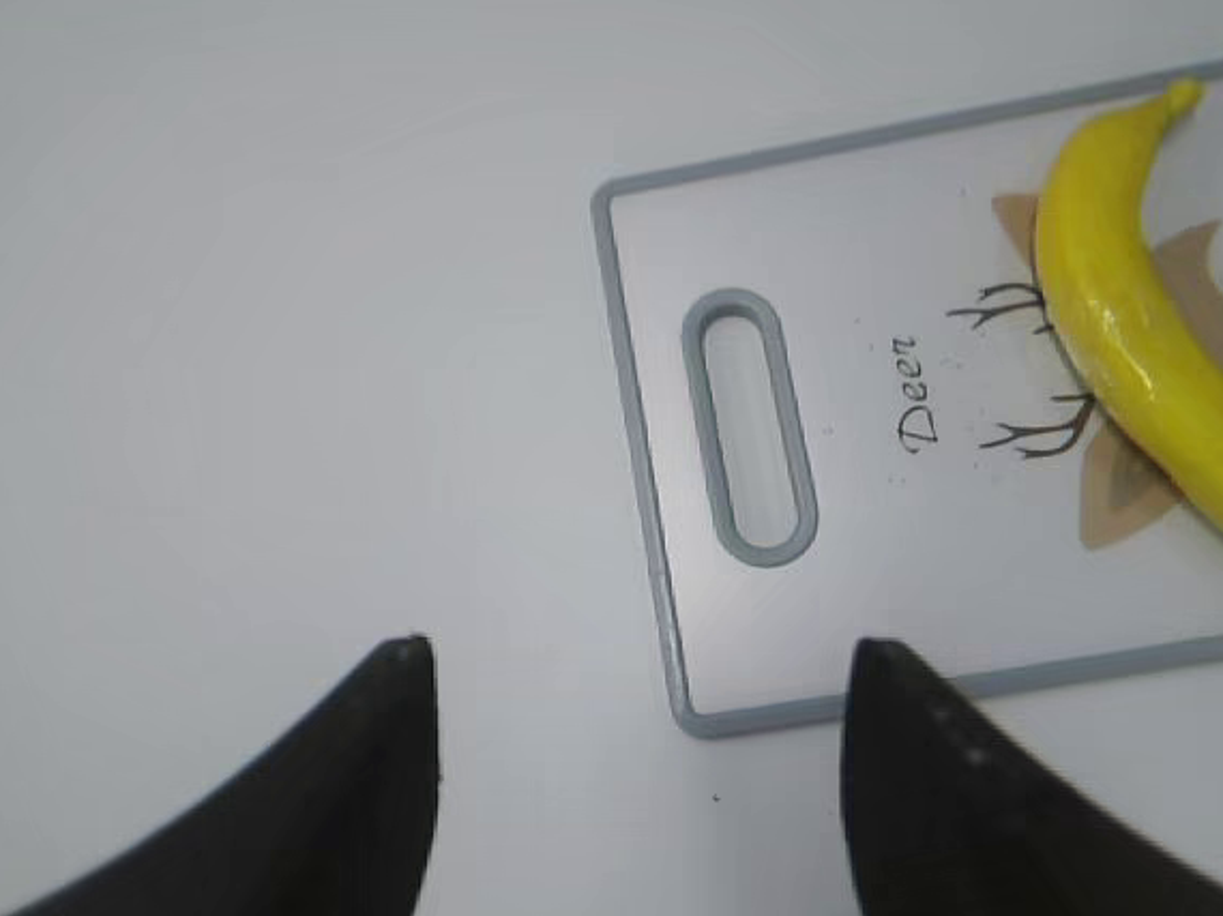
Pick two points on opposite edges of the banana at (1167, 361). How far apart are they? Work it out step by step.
Actual size ≈ 15.6 cm
Endpoints: (1103, 114), (1208, 518)
Apparent size = √((1208 − 1103)² + (518 − 114)²) = 417 px
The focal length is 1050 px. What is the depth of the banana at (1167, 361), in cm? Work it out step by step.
Depth = focal length × actual size ÷ apparent size = 1050 × 15.6 ÷ 417 = 39.3 cm
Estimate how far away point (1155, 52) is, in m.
0.436
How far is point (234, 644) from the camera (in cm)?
42.5
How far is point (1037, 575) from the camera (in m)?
0.394
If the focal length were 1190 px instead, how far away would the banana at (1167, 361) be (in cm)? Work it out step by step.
Depth = focal length × actual size ÷ apparent size = 1190 × 15.6 ÷ 417 = 44.5 cm
